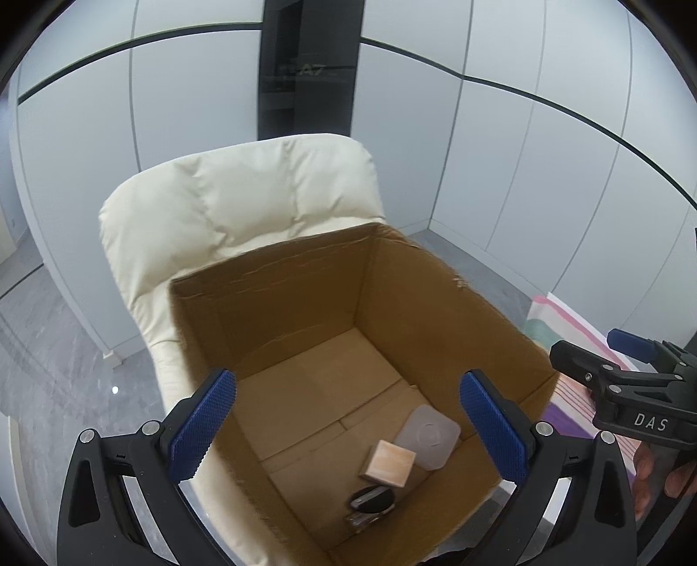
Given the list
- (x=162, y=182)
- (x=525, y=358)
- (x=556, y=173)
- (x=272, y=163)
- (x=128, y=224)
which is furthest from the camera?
(x=556, y=173)

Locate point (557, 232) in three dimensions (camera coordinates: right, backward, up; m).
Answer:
(1.065, -1.014, 0.312)

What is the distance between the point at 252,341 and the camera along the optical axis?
362 mm

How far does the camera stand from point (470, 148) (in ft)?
3.997

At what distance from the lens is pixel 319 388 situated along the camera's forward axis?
1.292 ft

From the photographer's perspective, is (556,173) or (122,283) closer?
(122,283)

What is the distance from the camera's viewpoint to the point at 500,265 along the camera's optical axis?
54.15 inches

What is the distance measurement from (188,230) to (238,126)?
0.511m

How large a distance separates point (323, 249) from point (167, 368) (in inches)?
10.10

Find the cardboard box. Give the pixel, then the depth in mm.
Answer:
[436,305], 321 mm

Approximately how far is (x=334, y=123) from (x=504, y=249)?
1.120 metres

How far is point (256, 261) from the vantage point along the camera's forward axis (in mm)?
281

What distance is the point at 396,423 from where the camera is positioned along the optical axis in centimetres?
36.1

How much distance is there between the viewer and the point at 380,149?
3.423 ft

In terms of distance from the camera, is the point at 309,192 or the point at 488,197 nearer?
the point at 309,192

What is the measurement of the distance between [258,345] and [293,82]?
79.1cm

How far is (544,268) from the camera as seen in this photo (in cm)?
114.7

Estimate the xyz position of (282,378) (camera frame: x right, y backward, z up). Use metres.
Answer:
(-0.100, -0.397, -0.132)
